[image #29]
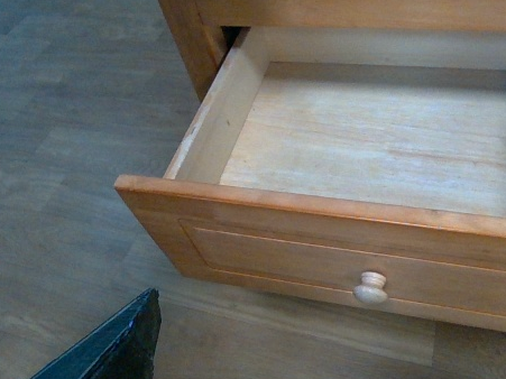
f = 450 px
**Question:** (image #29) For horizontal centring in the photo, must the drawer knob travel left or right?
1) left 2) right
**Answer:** 1) left

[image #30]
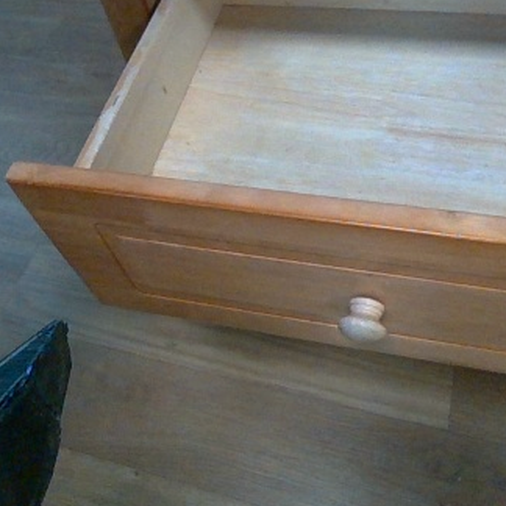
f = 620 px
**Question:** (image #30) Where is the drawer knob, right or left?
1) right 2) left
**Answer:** 1) right

